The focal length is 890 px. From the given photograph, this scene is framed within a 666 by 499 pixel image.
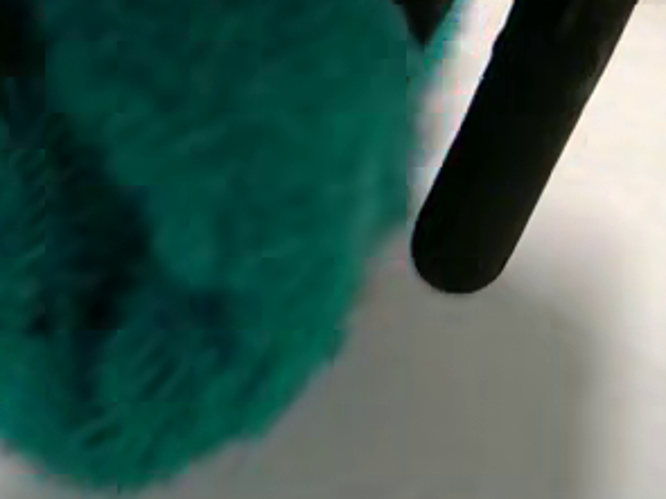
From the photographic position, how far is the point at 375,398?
313 millimetres

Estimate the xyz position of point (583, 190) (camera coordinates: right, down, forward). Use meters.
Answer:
(0.110, -0.026, 0.424)

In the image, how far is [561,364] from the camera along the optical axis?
1.121 feet

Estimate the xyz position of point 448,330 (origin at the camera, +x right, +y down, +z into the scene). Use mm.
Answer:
(42, 31, 343)

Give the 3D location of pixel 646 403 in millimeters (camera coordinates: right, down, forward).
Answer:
(109, 55, 335)

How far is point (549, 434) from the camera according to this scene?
31.6cm

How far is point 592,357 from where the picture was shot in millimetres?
346

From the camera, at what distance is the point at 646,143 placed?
45.9 cm

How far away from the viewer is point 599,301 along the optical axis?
1.215ft

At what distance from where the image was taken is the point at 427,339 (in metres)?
0.338

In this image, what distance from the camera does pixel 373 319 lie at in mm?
340

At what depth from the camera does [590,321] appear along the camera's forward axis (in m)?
0.361
